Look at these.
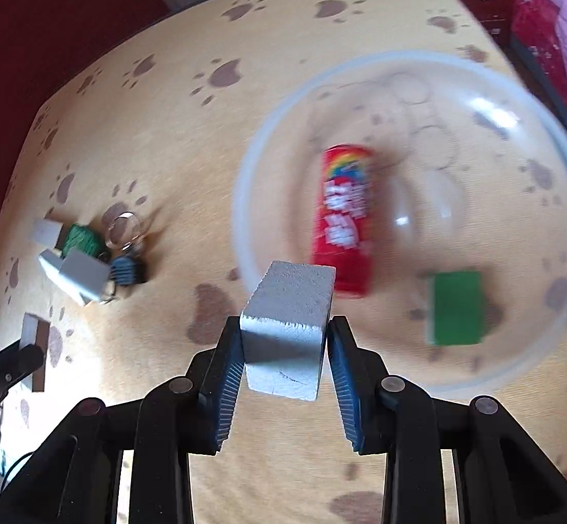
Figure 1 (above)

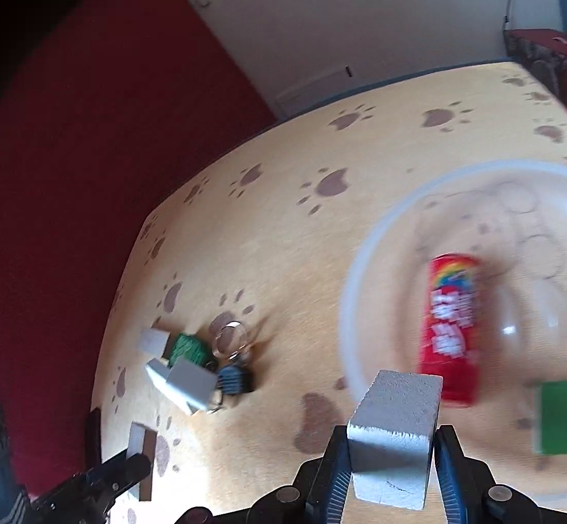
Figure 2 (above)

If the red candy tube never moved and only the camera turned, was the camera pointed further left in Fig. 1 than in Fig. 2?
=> no
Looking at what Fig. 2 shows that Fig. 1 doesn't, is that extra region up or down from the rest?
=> up
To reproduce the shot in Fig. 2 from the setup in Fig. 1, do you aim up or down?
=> up
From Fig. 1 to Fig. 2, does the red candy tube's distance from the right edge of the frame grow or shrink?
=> shrink
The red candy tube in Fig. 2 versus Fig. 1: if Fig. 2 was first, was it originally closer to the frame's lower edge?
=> yes
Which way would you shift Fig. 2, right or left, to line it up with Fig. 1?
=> left
